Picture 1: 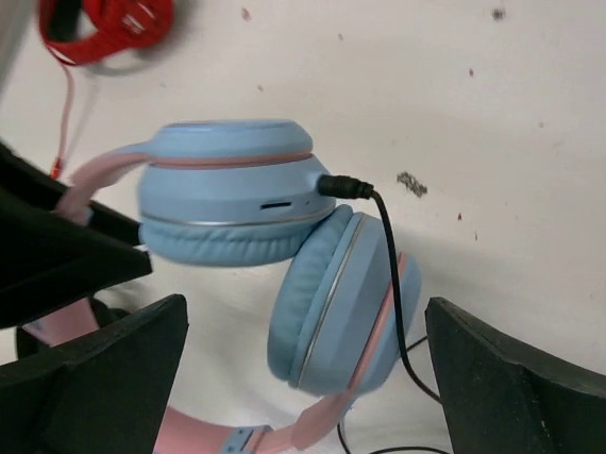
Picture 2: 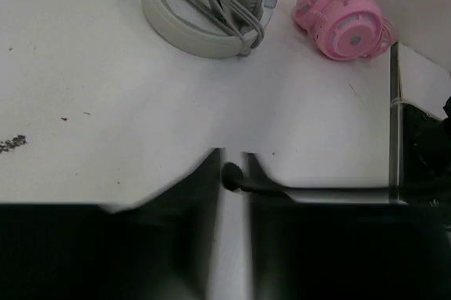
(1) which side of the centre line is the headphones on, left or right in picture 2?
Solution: right
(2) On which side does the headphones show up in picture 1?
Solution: left
